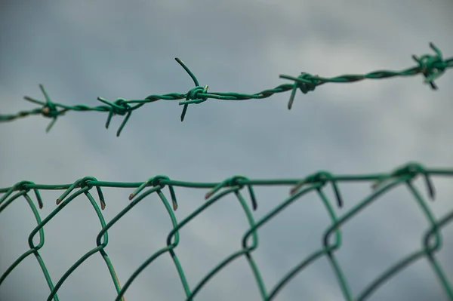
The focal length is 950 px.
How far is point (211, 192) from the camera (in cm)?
74.0
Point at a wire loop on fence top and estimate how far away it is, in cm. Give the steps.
Pixel: (411, 174)
Edges: (374, 181), (430, 179)
Apparent span = √((430 − 374)² + (181 − 179)²) = 56 px
Real span ≈ 3.7 cm
Distance = focal length × real span / apparent span = 950 × 3.7 / 56 = 62.8 cm
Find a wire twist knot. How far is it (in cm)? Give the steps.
Pixel: (432, 66)
Edges: (431, 43), (432, 89)
Apparent span = √((432 − 431)² + (89 − 43)²) = 46 px
Real span ≈ 3.7 cm
Distance = focal length × real span / apparent span = 950 × 3.7 / 46 = 76.4 cm
